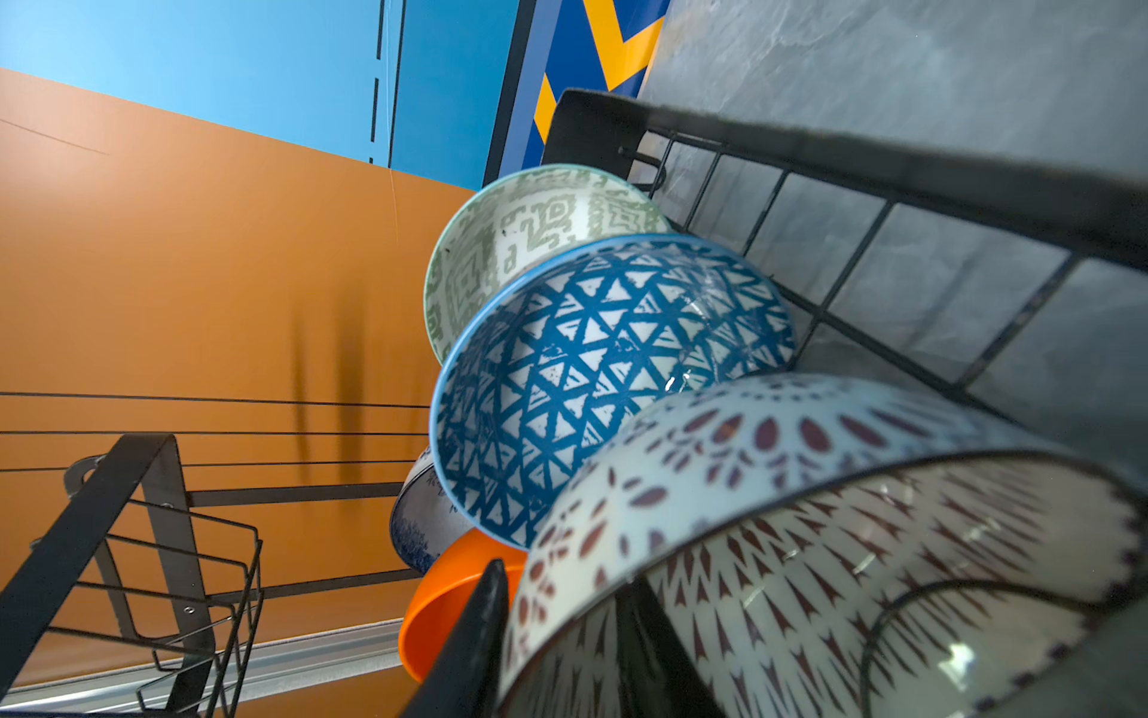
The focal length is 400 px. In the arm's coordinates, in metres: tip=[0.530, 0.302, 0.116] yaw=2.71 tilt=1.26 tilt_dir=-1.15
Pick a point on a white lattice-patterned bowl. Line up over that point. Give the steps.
White lattice-patterned bowl: at (808, 558)
Where the gripper would land: (781, 544)
Offset right in the image ≈ 0.008 m
Offset up in the image ≈ -0.002 m
Image right, in the arm's axes = (cos(yaw), sin(yaw)) = (cos(2.71), sin(2.71)) = (-0.908, 0.418)
Image up, in the arm's axes = (-sin(yaw), cos(yaw)) = (-0.418, -0.908)
Move = offset right × image right + offset up × image up = 0.008 × (-0.908, 0.418) + (-0.002) × (-0.418, -0.908) = (-0.006, 0.005) m
New position = tip + move = (0.530, 0.302) + (-0.006, 0.005) = (0.524, 0.307) m
Distance to move = √((-0.006)² + 0.005²) = 0.008 m
Already lined up (within 0.02 m)? 0.008 < 0.02, so yes
